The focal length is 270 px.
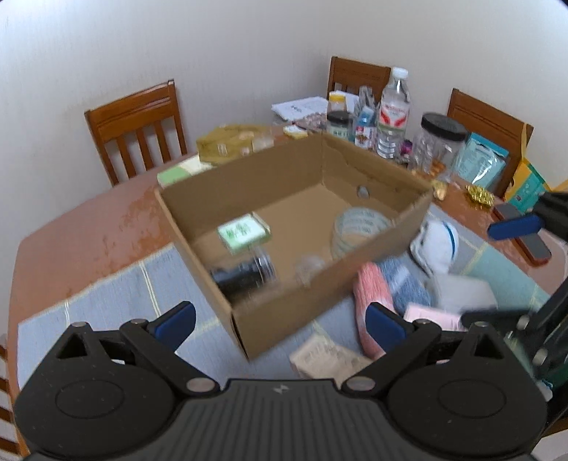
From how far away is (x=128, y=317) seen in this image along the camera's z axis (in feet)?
0.961

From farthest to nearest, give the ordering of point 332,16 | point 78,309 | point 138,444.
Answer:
point 332,16 → point 78,309 → point 138,444

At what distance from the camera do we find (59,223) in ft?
1.492

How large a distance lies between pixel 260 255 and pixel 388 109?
381 mm

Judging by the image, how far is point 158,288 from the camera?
33.0 cm

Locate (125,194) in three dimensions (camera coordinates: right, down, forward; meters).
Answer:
(-0.343, -0.081, 0.516)

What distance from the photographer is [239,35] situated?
98.2cm

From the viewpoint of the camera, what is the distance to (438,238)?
32.2 cm

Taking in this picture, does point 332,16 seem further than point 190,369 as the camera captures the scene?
Yes

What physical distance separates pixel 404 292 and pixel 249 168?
26.5 centimetres

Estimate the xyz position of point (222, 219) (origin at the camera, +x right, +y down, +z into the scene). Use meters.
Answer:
(-0.093, -0.017, 0.406)

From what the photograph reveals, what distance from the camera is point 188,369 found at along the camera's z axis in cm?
6.5

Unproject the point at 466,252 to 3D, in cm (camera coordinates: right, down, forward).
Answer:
(28.9, 3.2, 36.1)

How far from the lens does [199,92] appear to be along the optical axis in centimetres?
104.1

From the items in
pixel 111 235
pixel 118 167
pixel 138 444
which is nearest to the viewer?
pixel 138 444

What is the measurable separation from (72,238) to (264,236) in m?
0.386

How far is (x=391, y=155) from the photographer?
0.522 m

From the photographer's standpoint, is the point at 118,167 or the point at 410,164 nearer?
the point at 410,164

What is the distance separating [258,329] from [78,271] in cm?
34.6

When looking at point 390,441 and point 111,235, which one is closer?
point 390,441

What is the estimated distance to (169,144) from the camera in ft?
3.441

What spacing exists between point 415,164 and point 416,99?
2.673 feet

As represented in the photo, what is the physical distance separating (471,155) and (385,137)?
2.070 feet
